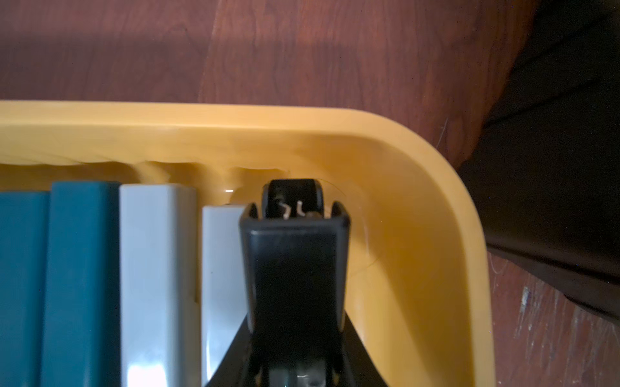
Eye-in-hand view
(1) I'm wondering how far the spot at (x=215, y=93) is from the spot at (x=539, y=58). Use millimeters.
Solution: about 203 millimeters
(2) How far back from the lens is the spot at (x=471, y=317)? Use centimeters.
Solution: about 7.4 centimeters
